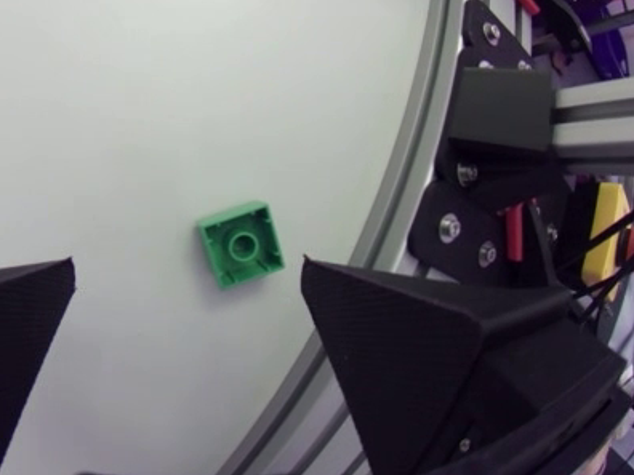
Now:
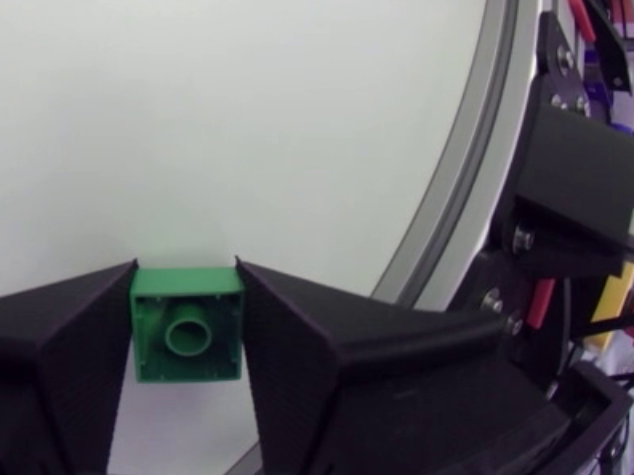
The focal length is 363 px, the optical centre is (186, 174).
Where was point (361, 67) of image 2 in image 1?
[321, 70]
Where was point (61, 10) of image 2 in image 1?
[121, 52]
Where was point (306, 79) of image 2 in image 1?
[281, 82]
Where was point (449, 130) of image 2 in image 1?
[404, 108]
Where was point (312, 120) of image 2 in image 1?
[289, 109]
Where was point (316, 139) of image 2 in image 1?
[293, 122]
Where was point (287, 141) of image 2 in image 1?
[272, 124]
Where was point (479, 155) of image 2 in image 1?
[426, 120]
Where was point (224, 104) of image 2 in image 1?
[228, 103]
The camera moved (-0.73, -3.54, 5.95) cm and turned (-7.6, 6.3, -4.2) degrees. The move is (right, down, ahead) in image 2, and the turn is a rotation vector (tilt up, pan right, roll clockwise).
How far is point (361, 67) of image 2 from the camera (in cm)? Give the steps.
In image 1: (321, 70)
Lens distortion: too large to triangulate
Depth by eye ≈ 12.0 cm
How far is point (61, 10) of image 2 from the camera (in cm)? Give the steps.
In image 1: (121, 52)
Lens distortion: too large to triangulate
Depth by eye ≈ 9.8 cm
